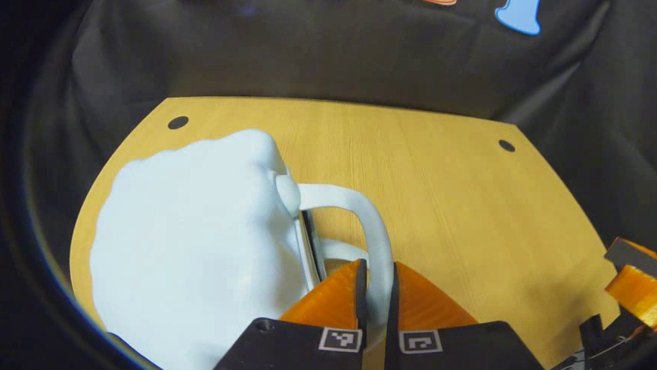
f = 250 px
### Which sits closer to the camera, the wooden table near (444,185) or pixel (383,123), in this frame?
It looks like the wooden table near (444,185) is nearer.

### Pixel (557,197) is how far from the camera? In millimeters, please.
379 mm or so.

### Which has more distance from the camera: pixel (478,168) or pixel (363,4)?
Pixel (478,168) is the farther one.

